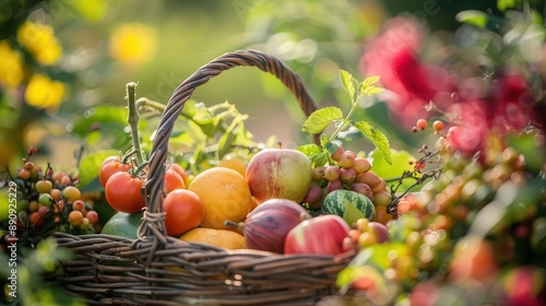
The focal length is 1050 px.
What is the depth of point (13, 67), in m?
1.426
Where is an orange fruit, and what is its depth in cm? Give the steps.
Position in the image: (215, 237)
Opposite edges: (180, 236), (244, 242)
Size in the image = sqrt((244 - 180)^2 + (242 - 236)^2) = 64 px
True size ≈ 7.4 cm
Distance from the camera = focal length * true size / size in the image = 1050 * 7.4 / 64 = 121.4 cm
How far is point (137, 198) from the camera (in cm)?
127.7
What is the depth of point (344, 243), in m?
1.091
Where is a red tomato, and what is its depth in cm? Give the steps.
Position in the image: (182, 211)
Opposite edges: (175, 235), (189, 190)
Size in the image = sqrt((189 - 175)^2 + (235 - 190)^2) = 47 px
True size ≈ 5.5 cm
Distance from the camera = focal length * true size / size in the image = 1050 * 5.5 / 47 = 122.9 cm
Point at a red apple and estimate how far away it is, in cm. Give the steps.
Position in the image: (318, 236)
Opposite edges: (284, 244), (349, 227)
Size in the image = sqrt((349 - 284)^2 + (244 - 227)^2) = 67 px
True size ≈ 7.1 cm
Distance from the camera = focal length * true size / size in the image = 1050 * 7.1 / 67 = 111.3 cm
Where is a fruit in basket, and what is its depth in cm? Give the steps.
Position in the image: (271, 224)
Opposite edges: (245, 239), (301, 207)
Size in the image = sqrt((301 - 245)^2 + (239 - 207)^2) = 64 px
True size ≈ 7.3 cm
Distance from the camera = focal length * true size / size in the image = 1050 * 7.3 / 64 = 119.8 cm
